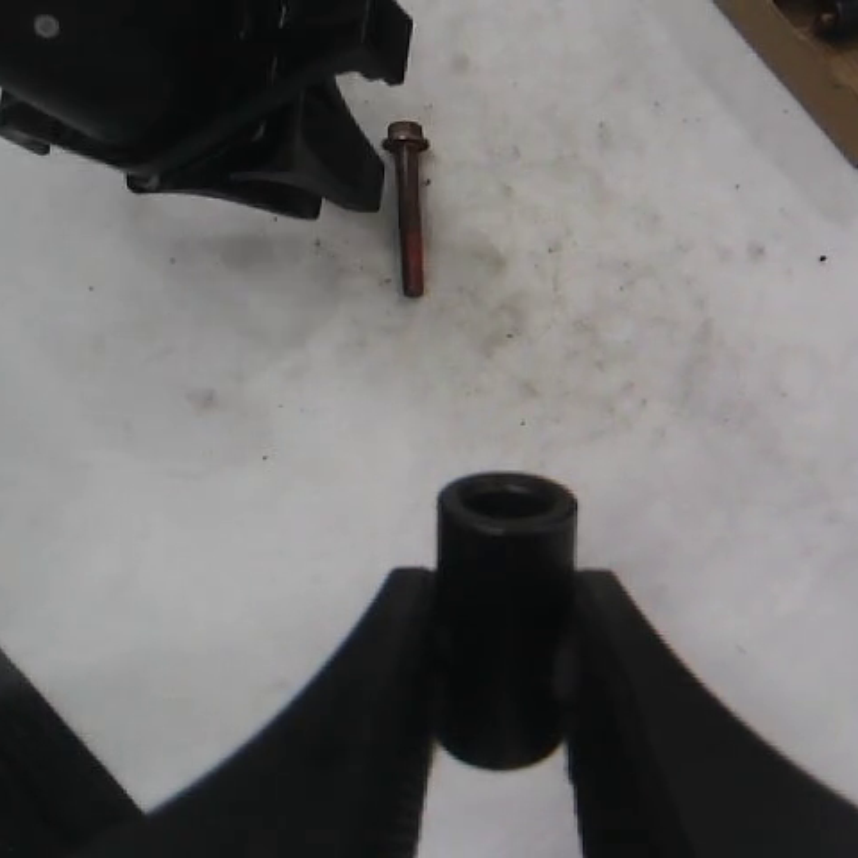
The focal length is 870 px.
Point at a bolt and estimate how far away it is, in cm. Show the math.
Pixel: (404, 142)
Endpoints: (405, 120), (405, 295)
Apparent span = 295 − 120 = 175 px
Physical span ≈ 7.4 cm
Distance from the camera = focal length × physical span / apparent span = 870 × 7.4 / 175 = 36.8 cm
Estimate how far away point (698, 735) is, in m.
0.078
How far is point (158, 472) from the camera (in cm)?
36.5
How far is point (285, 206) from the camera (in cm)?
33.7
